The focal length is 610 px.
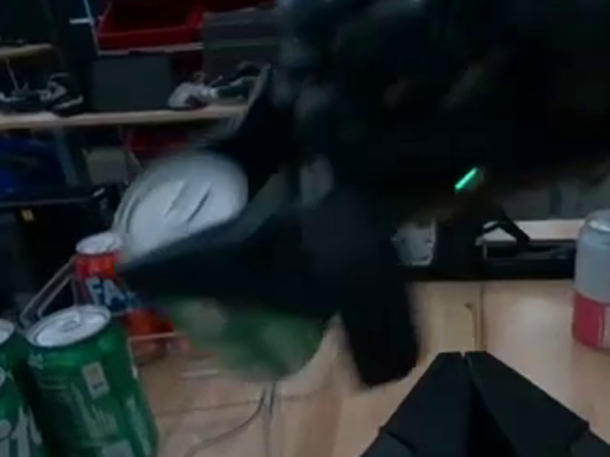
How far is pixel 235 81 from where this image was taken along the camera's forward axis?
289.3cm

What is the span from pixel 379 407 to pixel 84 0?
392.7cm

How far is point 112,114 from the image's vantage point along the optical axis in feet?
9.590

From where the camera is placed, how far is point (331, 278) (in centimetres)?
17.9

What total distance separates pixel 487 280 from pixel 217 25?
307.6 centimetres

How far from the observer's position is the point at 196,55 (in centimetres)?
361.6

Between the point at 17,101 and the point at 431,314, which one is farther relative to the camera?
the point at 17,101

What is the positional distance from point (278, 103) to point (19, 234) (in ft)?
9.052

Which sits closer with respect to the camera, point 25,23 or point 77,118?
point 77,118

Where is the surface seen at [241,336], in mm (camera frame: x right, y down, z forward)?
(-25, 44, 250)

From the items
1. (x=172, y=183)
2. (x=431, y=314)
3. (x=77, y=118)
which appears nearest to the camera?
(x=172, y=183)

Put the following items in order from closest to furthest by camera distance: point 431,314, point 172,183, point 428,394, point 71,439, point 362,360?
point 428,394 → point 362,360 → point 172,183 → point 71,439 → point 431,314

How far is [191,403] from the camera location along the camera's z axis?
55.8 centimetres

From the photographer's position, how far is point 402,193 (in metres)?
0.226

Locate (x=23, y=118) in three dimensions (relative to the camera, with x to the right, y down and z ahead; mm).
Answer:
(-1283, -500, 3076)

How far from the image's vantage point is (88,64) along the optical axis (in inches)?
119.87

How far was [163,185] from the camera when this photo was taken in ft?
0.910

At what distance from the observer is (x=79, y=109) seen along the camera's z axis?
305.4 cm

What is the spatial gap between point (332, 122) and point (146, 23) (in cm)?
391.3

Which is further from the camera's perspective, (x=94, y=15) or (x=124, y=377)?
(x=94, y=15)

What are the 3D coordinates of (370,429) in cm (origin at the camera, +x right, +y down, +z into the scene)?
(5.3, 16.5, 48.1)

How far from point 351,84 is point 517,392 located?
0.148m

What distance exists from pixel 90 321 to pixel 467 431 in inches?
16.73
